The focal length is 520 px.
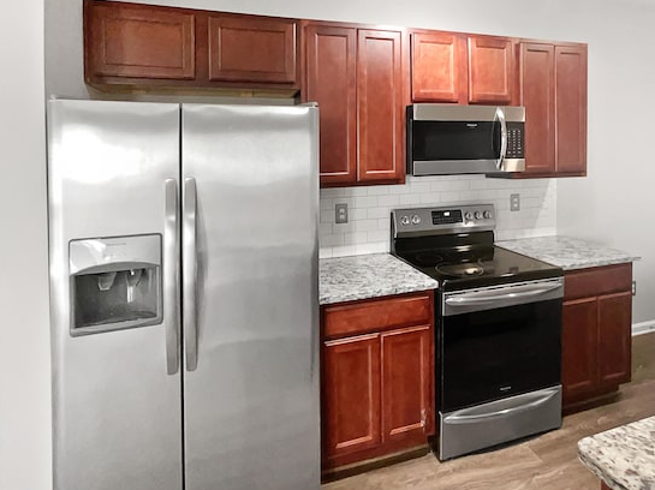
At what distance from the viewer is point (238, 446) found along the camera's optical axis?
6.89 ft

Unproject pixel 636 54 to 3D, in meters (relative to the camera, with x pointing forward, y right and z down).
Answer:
(4.04, 2.46, -1.52)

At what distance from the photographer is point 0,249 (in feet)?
6.57

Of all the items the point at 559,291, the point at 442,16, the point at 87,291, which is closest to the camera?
the point at 87,291

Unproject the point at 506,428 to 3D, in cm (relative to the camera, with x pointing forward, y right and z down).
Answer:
(275, 95, 97)

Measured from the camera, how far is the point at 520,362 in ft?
9.05

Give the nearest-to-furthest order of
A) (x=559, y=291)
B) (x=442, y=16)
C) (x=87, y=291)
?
(x=87, y=291) → (x=559, y=291) → (x=442, y=16)

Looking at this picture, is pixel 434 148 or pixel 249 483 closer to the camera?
pixel 249 483

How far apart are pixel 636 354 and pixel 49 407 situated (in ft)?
12.9

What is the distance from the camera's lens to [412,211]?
3.27 metres

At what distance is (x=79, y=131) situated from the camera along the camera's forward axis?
5.88 feet

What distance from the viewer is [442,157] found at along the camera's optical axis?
9.51 ft

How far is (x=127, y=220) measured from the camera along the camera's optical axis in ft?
6.12

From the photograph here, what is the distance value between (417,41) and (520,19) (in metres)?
1.19

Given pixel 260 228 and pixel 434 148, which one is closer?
pixel 260 228

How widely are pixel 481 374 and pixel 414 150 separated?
1.24 metres

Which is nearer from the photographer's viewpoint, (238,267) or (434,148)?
(238,267)

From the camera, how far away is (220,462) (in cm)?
208

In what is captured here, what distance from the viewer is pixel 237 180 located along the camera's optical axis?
200cm

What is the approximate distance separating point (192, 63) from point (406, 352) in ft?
5.74

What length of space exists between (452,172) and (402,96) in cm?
51

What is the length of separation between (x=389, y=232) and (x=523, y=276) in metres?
0.88

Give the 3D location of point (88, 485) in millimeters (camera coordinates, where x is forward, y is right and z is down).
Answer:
(1919, -856, 864)
